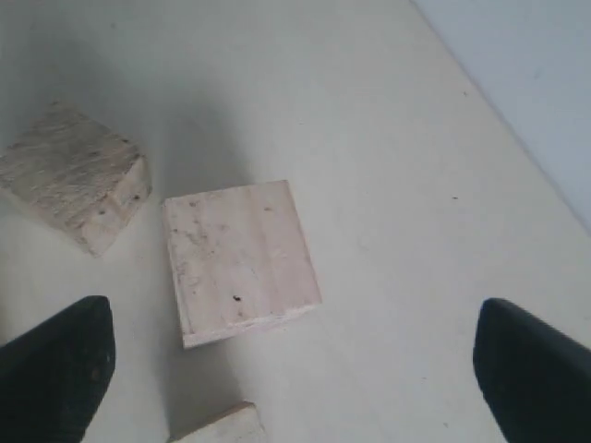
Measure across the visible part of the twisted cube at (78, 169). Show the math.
Actual size ≈ 5.1 cm
Edge pixels: (43, 220), (107, 128)
Size in the image = √((107 - 43)² + (220 - 128)²) = 112 px
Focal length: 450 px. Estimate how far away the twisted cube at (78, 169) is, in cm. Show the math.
Distance = focal length · actual size / size in the image = 450 · 5.1 / 112 = 20.5 cm
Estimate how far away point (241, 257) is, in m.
0.196
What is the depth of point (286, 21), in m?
0.336
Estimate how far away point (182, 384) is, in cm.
22.8
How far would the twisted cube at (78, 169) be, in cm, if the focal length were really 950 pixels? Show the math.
Distance = focal length · actual size / size in the image = 950 · 5.1 / 112 = 43.3 cm
